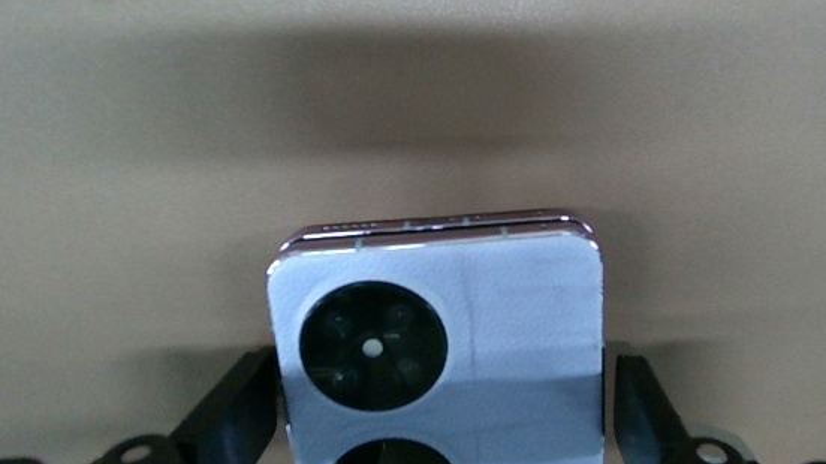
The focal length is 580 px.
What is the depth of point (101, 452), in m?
0.14
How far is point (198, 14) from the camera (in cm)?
12.3
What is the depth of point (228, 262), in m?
0.14
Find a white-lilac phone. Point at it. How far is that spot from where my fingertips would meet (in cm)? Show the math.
Where the fingertips would meet: at (447, 368), depth ~ 16.4 cm
White-lilac phone: at (443, 361), depth ~ 13.0 cm
Forward = object depth - fingertip depth = 13.0 - 16.4 = -3.4 cm
Right of the fingertips ~ 0.1 cm
Down from the fingertips ~ -1.4 cm
Total distance = sqrt(forward**2 + right**2 + down**2) = sqrt((-3.4)**2 + 0.1**2 + (-1.4)**2) = 3.7 cm
